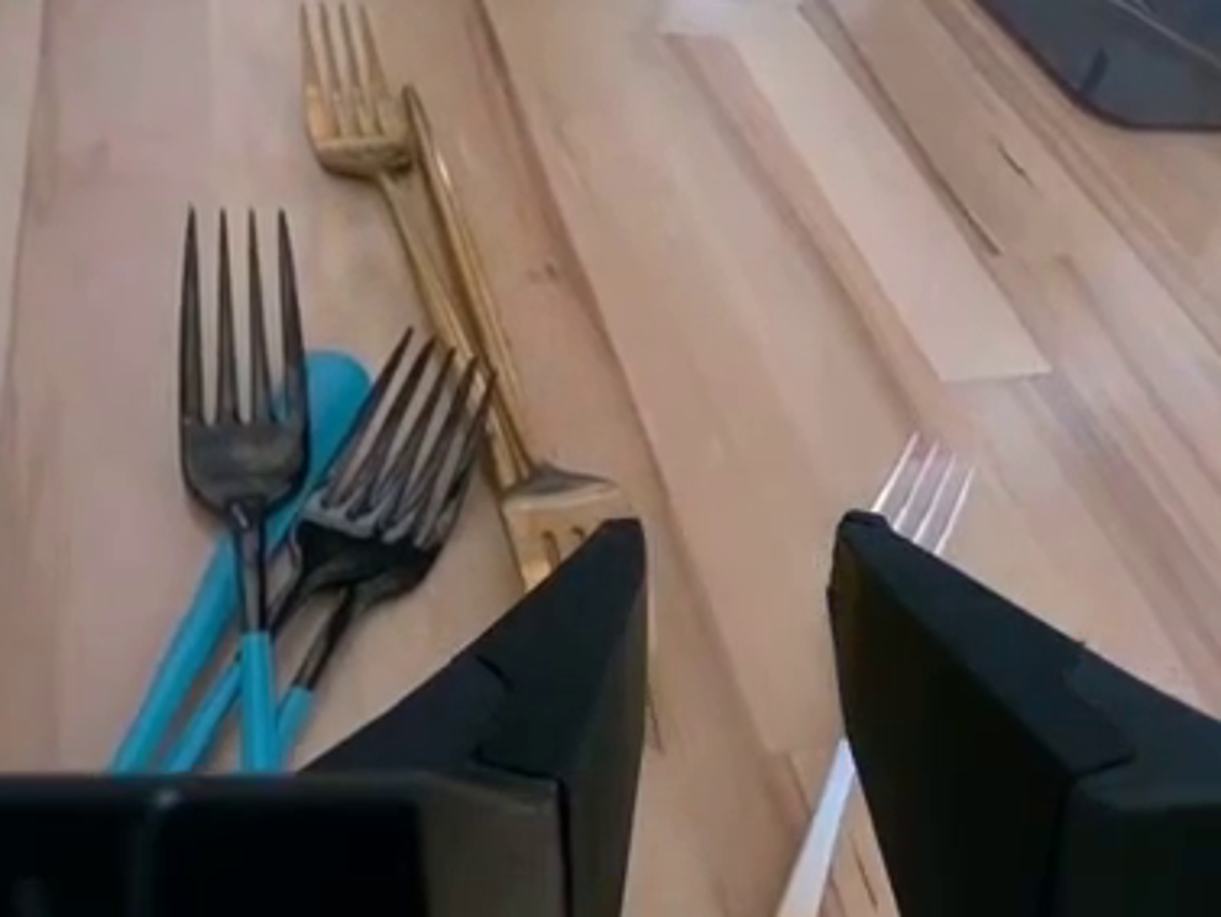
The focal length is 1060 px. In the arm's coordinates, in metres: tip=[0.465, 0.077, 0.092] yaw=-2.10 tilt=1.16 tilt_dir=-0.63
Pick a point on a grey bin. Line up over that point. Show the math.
Grey bin: pixel (1193, 24)
Where the gripper would land: (579, 899)
Offset right in the image ≈ 0.212 m
Offset up in the image ≈ 0.316 m
Image right, in the arm's axes = (cos(yaw), sin(yaw)) = (cos(-2.10), sin(-2.10)) = (-0.505, -0.863)
Image up, in the arm's axes = (-sin(yaw), cos(yaw)) = (0.863, -0.505)
Move = offset right · image right + offset up · image up = 0.212 · (-0.505, -0.863) + 0.316 · (0.863, -0.505) = (0.166, -0.343) m
Target = tip + move = (0.465, 0.077) + (0.166, -0.343) = (0.631, -0.266) m
Length of the move = √(0.166² + (-0.343)²) = 0.381 m
Already lined up (within 0.02 m)? 0.381 ≥ 0.02, so no
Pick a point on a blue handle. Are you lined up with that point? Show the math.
Blue handle: pixel (338, 380)
Where the gripper would land: (579, 899)
Offset right in the image ≈ -0.063 m
Offset up in the image ≈ 0.103 m
Image right, in the arm's axes = (cos(yaw), sin(yaw)) = (cos(-2.10), sin(-2.10)) = (-0.505, -0.863)
Image up, in the arm's axes = (-sin(yaw), cos(yaw)) = (0.863, -0.505)
Move = offset right · image right + offset up · image up = -0.063 · (-0.505, -0.863) + 0.103 · (0.863, -0.505) = (0.121, 0.002) m
Target = tip + move = (0.465, 0.077) + (0.121, 0.002) = (0.586, 0.079) m
Length of the move = √(0.121² + 0.002²) = 0.121 m
Lined up (within 0.02 m)? 0.121 ≥ 0.02, so no
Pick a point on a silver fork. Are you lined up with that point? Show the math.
Silver fork: pixel (921, 500)
Where the gripper would land: (579, 899)
Offset right in the image ≈ 0.081 m
Offset up in the image ≈ 0.101 m
Image right, in the arm's axes = (cos(yaw), sin(yaw)) = (cos(-2.10), sin(-2.10)) = (-0.505, -0.863)
Image up, in the arm's axes = (-sin(yaw), cos(yaw)) = (0.863, -0.505)
Move = offset right · image right + offset up · image up = 0.081 · (-0.505, -0.863) + 0.101 · (0.863, -0.505) = (0.046, -0.121) m
Target = tip + move = (0.465, 0.077) + (0.046, -0.121) = (0.511, -0.044) m
Length of the move = √(0.046² + (-0.121)²) = 0.129 m
Lined up (within 0.02 m)? 0.129 ≥ 0.02, so no
